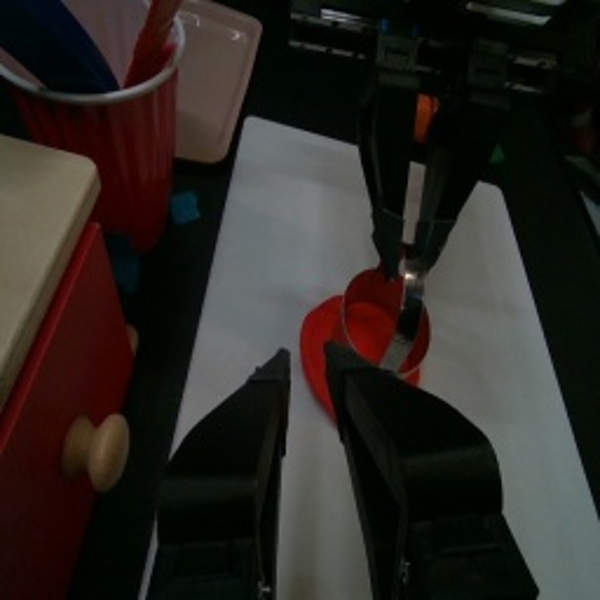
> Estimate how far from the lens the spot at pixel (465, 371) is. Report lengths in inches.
10.4 in
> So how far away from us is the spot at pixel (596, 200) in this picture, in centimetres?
65.5 cm
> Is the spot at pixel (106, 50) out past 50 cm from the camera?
no
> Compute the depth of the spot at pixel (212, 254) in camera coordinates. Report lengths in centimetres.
27.3 cm
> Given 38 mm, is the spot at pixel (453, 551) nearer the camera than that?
no
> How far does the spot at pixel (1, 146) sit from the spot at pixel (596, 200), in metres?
0.835 m
